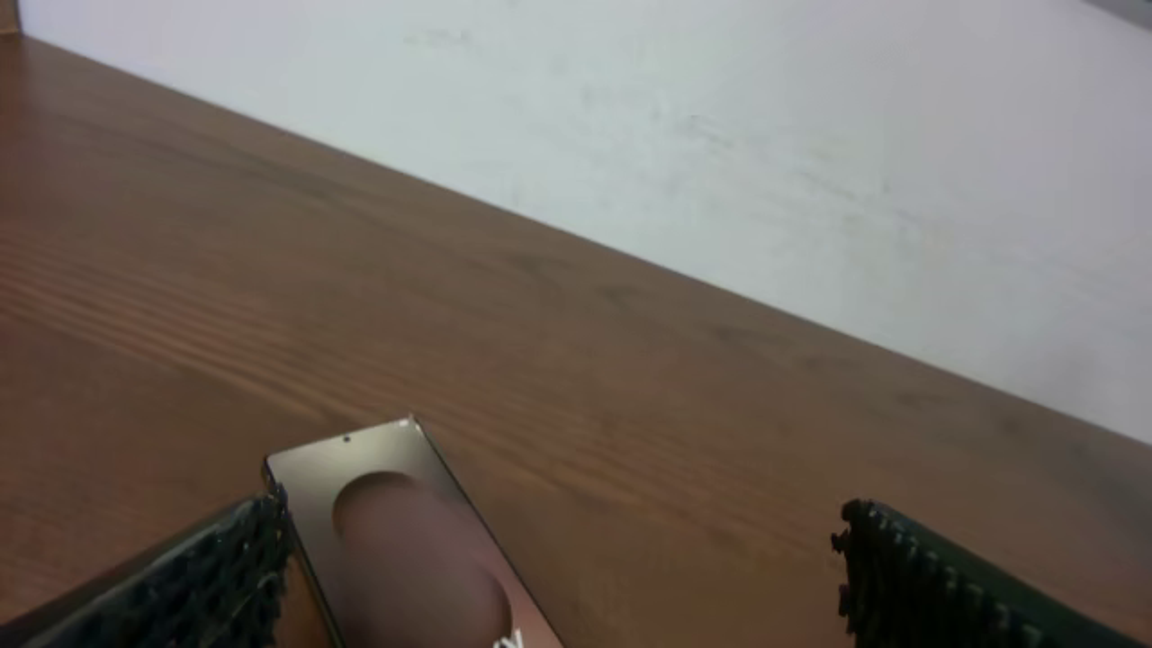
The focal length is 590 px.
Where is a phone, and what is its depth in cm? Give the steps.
Position in the image: (418, 585)
Edges: (313, 593), (483, 523)
Size in pixels = √((483 - 313)² + (593 - 523)²) = 184 px
True size ≈ 7.5 cm
Depth = focal length × true size / size in pixels = 590 × 7.5 / 184 = 24.0 cm
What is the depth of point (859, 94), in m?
0.533
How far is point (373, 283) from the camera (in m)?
0.420
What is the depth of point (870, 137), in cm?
55.2
